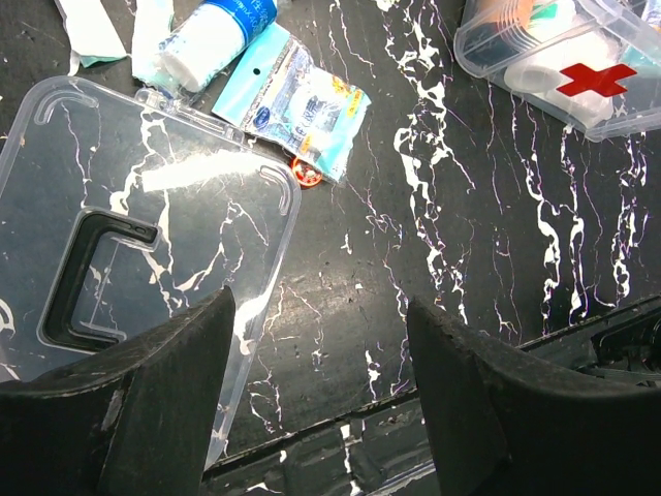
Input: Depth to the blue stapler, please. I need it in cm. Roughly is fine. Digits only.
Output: Blue stapler not found
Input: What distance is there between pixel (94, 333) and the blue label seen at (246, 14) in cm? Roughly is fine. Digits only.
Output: 21
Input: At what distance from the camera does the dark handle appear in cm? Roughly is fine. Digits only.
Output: 24
